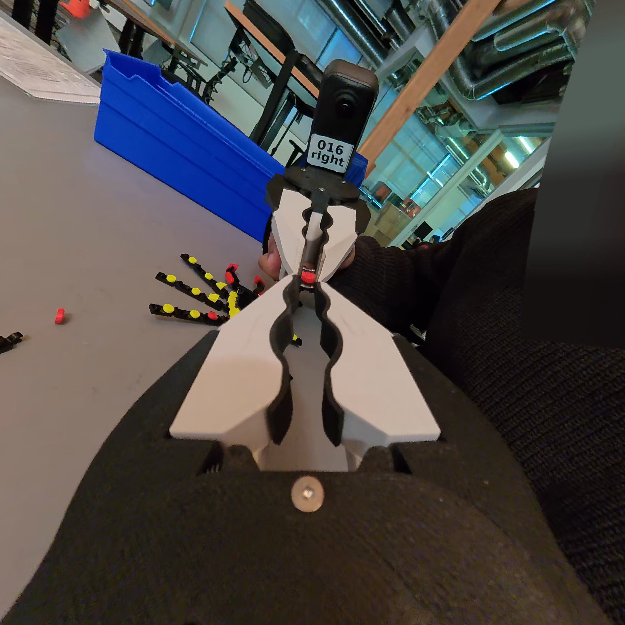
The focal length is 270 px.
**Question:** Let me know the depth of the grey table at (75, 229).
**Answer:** about 23.1 centimeters

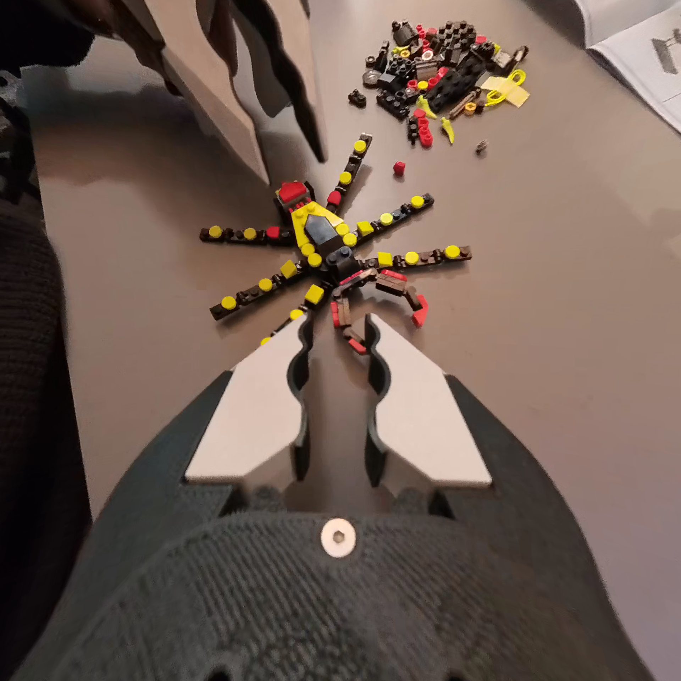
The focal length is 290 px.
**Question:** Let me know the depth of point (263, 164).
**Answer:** about 15.0 centimeters

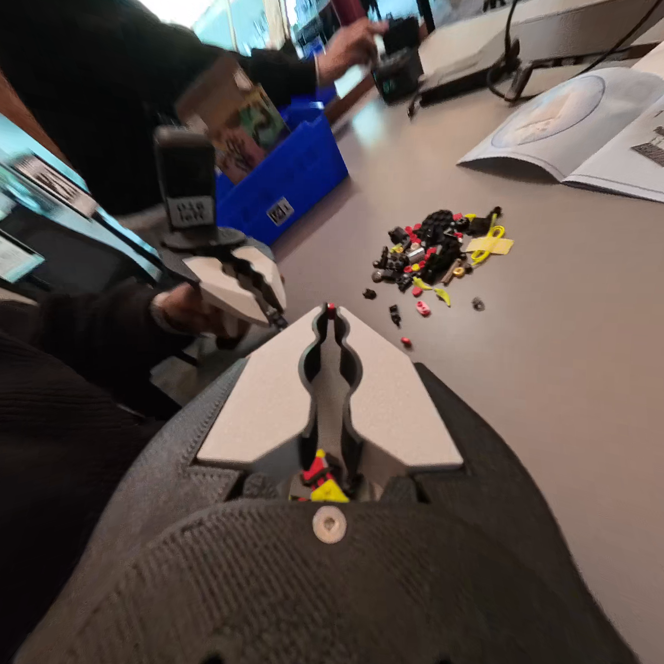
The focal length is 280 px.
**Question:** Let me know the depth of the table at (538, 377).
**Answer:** about 16.8 centimeters

